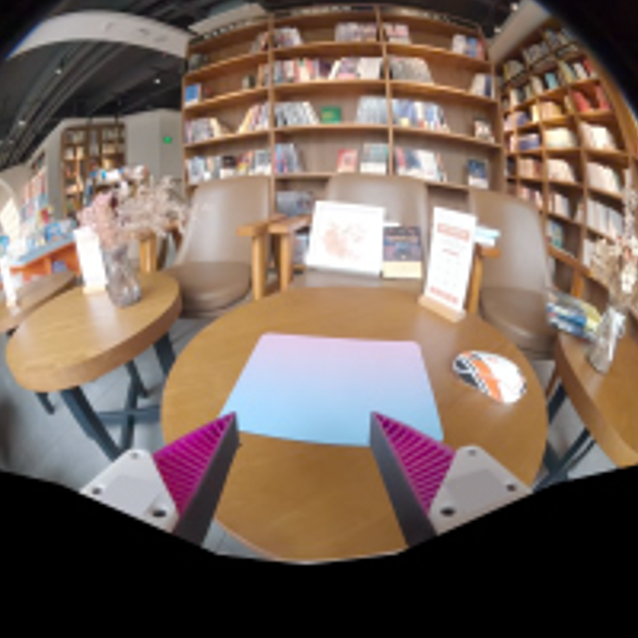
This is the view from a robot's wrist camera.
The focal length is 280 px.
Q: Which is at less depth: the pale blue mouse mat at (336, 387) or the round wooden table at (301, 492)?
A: round wooden table
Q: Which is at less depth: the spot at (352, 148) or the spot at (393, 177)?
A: spot at (393, 177)
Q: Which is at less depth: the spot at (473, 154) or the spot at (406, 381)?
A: spot at (406, 381)
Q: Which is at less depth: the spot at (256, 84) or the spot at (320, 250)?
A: spot at (320, 250)
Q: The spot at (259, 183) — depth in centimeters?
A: 116.1
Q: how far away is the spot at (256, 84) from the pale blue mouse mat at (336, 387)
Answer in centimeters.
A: 227.2
